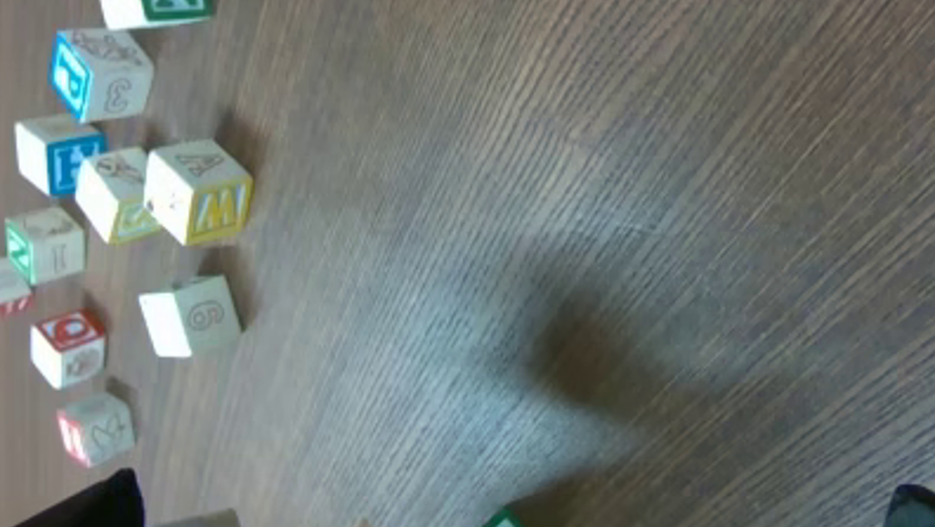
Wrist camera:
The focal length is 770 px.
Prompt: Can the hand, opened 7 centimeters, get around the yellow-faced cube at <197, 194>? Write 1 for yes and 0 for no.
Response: 1

